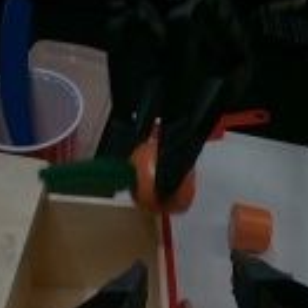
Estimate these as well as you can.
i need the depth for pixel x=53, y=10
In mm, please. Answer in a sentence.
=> Along the camera's viewing axis, pixel x=53, y=10 is 594 mm out.
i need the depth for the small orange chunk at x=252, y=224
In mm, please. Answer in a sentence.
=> Along the camera's viewing axis, the small orange chunk at x=252, y=224 is 324 mm out.
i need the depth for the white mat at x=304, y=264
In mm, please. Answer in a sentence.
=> Along the camera's viewing axis, the white mat at x=304, y=264 is 339 mm out.
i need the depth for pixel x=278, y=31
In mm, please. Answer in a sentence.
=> Along the camera's viewing axis, pixel x=278, y=31 is 610 mm out.
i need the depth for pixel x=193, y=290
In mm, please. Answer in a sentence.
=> Along the camera's viewing axis, pixel x=193, y=290 is 311 mm out.
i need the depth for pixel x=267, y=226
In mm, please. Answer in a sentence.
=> Along the camera's viewing axis, pixel x=267, y=226 is 325 mm out.
